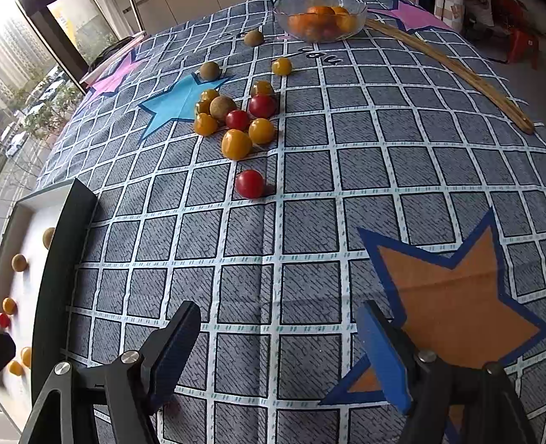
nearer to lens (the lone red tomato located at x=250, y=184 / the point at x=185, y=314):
The point at x=185, y=314
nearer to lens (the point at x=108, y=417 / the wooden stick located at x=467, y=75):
The point at x=108, y=417
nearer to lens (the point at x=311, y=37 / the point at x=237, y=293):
The point at x=237, y=293
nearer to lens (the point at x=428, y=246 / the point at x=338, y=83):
The point at x=428, y=246
